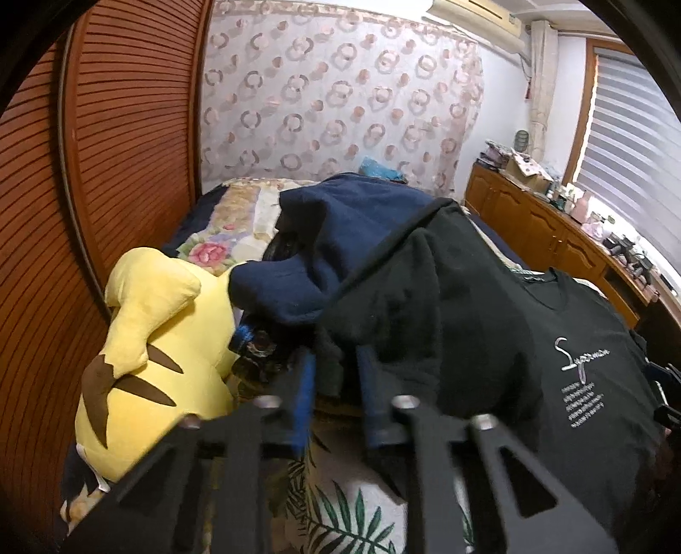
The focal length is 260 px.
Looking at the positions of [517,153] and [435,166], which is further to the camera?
[435,166]

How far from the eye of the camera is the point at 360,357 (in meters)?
0.094

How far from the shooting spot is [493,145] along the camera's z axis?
165.5 centimetres

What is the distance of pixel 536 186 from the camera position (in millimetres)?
1378

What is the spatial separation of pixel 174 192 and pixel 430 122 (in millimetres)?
1868

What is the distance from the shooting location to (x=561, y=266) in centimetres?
115.2

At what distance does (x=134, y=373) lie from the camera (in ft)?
0.652

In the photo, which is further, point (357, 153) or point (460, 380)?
point (357, 153)

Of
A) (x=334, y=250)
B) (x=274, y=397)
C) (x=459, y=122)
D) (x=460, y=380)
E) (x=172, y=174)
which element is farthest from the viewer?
(x=459, y=122)

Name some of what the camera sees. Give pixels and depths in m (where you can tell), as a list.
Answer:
- cluttered wooden cabinet [532, 222]: 1.375 m
- bed cover [349, 512]
- yellow plush toy [153, 341]: 0.250 m
- navy garment [353, 239]
- T-shirt [575, 341]

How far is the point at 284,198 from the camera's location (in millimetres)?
181

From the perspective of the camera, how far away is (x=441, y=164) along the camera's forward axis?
75.38 inches

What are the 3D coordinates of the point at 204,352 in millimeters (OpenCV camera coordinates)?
(-177, 91, 307)

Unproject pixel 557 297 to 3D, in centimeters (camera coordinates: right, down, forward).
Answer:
(33.7, 2.2, 29.9)

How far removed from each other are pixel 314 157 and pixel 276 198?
965mm

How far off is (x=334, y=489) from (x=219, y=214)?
0.886 m

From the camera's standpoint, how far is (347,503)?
0.106m

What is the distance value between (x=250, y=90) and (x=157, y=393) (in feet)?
6.431
